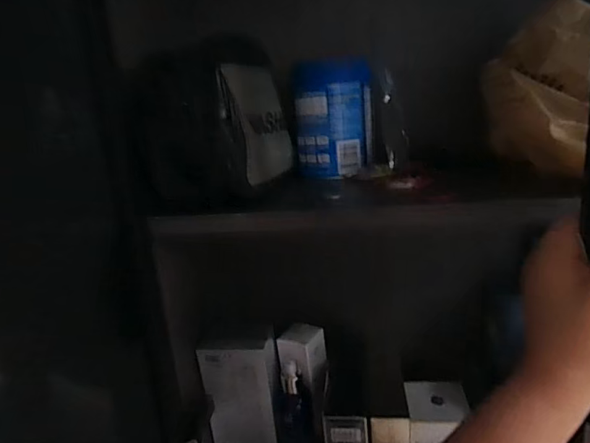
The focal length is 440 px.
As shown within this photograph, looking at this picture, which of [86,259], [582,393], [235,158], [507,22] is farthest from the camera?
[86,259]

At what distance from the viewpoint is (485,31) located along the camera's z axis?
0.583 m

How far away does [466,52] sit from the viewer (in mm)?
597

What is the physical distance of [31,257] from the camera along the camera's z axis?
2.308 ft

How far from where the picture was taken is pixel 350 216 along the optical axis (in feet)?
1.986

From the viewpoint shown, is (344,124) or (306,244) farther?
(306,244)

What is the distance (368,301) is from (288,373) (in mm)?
159

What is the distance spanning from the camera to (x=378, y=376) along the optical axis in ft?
2.141

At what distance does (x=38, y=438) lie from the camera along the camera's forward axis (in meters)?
1.186

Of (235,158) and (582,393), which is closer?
(582,393)

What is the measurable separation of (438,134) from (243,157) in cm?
34.3

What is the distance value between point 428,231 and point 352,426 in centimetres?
29.1

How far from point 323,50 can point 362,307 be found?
36.2cm

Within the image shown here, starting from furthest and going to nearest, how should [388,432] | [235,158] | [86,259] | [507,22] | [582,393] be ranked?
[86,259] → [507,22] → [388,432] → [235,158] → [582,393]

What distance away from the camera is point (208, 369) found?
57.8 cm

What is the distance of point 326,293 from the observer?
619 millimetres

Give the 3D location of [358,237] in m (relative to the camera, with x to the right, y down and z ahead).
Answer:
(0.090, 0.022, 0.619)

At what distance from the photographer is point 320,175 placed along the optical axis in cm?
53.5

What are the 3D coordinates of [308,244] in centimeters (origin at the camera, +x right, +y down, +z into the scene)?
(1.9, 3.1, 59.0)

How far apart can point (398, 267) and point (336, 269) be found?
100 millimetres

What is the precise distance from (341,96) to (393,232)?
0.220m

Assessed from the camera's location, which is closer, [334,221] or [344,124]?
[344,124]

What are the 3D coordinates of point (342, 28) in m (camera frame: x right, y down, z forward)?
(0.062, -0.253, 0.572)
